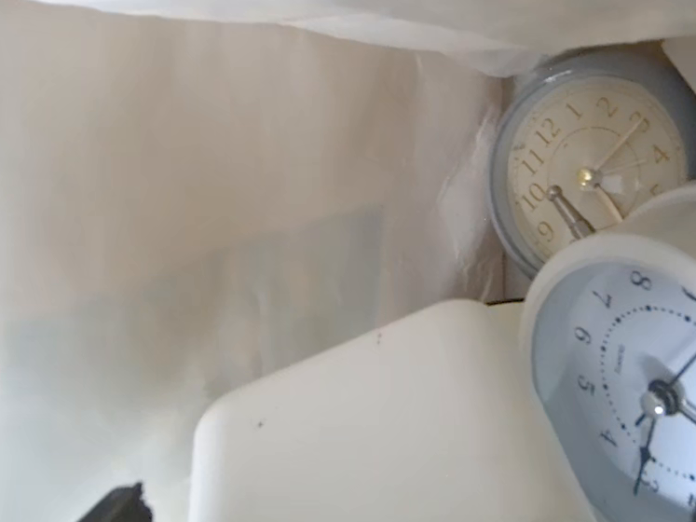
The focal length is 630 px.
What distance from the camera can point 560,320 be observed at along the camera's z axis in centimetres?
15.5

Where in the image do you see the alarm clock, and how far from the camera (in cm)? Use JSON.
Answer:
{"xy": [678, 386], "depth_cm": 14.0}

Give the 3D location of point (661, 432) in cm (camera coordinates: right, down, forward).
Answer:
(7.4, 3.7, 14.5)

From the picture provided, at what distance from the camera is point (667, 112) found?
0.189 meters

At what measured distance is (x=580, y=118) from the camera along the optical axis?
21.0 centimetres

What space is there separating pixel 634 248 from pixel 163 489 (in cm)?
13.1

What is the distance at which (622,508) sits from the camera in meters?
0.154

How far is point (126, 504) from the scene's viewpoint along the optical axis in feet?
0.328

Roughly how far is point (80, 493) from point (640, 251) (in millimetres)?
137

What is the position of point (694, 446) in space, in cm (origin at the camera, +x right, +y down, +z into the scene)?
(7.9, 3.9, 14.1)

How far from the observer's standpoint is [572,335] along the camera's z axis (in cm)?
15.6

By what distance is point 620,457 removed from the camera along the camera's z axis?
0.503 ft

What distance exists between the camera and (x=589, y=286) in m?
0.149
